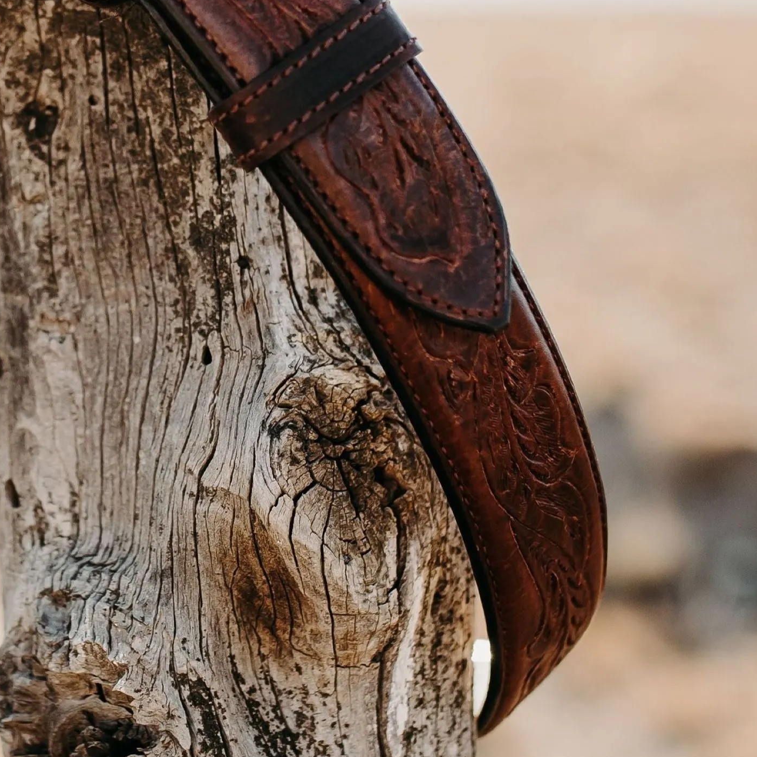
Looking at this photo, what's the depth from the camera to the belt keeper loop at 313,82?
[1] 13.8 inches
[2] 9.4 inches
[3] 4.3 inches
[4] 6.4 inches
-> 1
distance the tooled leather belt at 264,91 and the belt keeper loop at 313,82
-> 0.4 inches
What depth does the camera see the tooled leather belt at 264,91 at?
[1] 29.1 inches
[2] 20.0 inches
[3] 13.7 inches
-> 3
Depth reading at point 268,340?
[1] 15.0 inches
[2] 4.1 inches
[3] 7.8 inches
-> 1
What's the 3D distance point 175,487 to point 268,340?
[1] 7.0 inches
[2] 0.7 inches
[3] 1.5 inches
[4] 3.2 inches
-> 3
